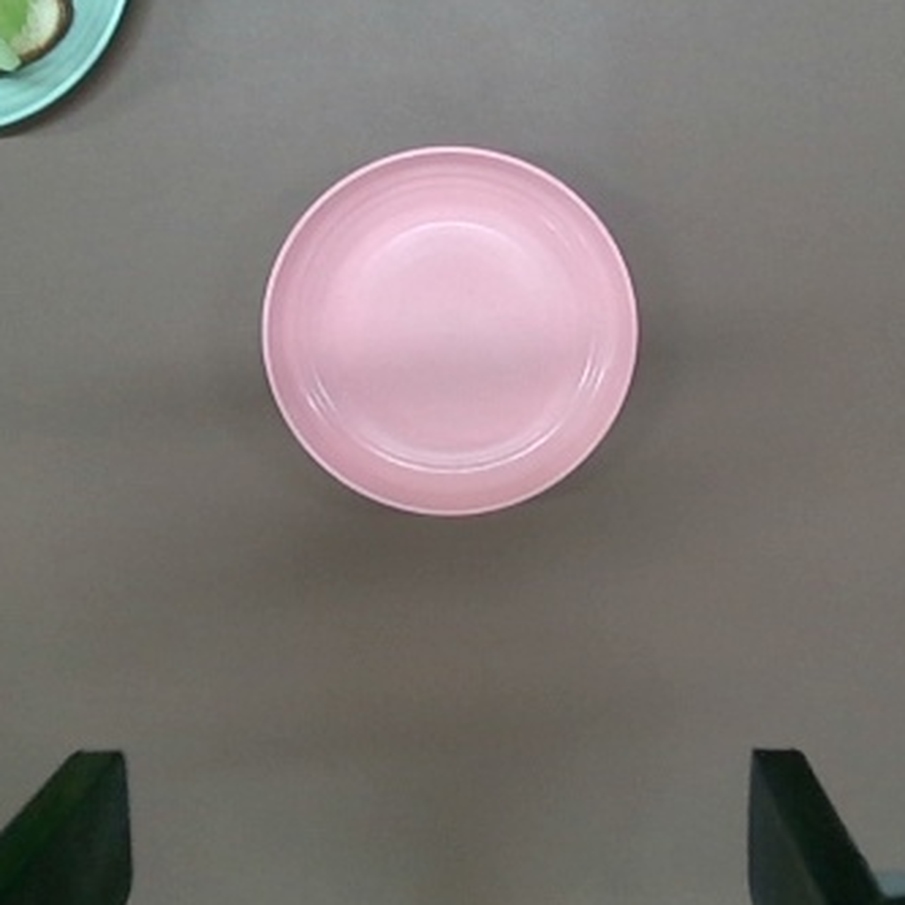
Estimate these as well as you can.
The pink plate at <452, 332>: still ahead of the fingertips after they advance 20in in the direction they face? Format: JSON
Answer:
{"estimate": false}
